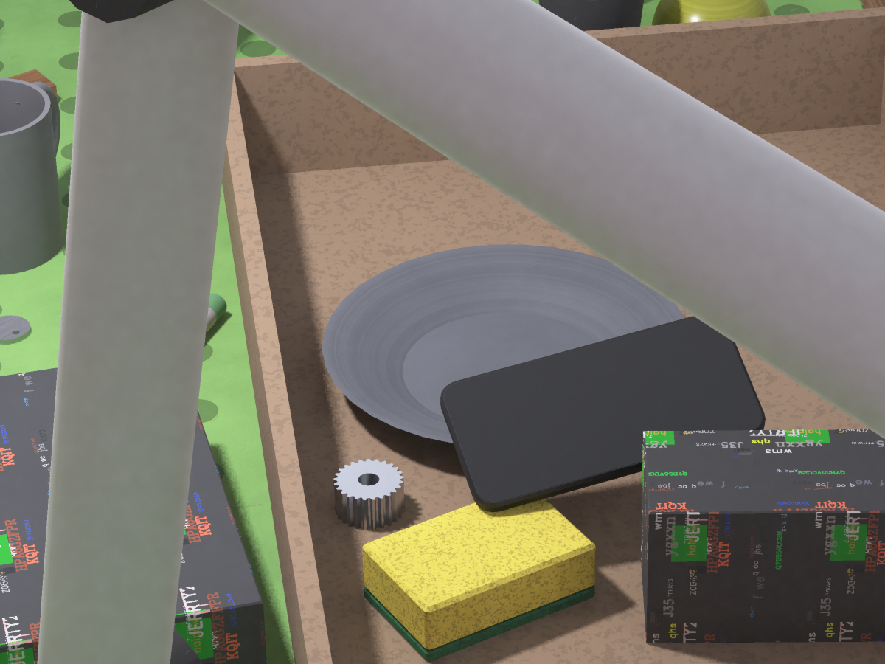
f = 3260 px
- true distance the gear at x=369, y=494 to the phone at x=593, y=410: 0.12 metres.
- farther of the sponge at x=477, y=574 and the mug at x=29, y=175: The mug.
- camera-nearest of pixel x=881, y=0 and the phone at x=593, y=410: The phone at x=593, y=410.
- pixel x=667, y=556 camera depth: 1.49 metres.
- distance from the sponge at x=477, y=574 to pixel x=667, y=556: 0.09 metres.
